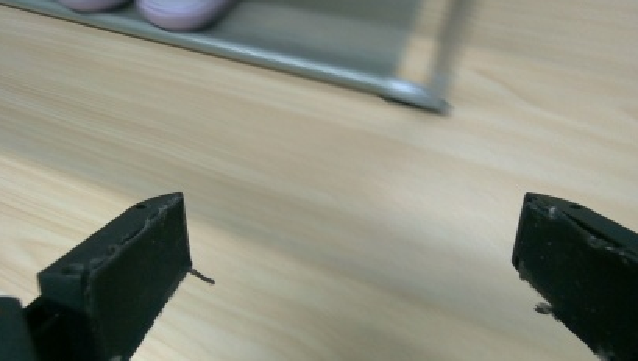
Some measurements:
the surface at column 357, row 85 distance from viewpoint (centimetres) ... 20.7
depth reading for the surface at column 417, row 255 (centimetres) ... 16.2
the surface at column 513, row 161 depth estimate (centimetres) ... 18.4
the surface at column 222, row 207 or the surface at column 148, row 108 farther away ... surface at column 148, row 108
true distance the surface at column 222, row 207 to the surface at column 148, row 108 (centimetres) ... 8.8
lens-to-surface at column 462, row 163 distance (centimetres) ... 18.5
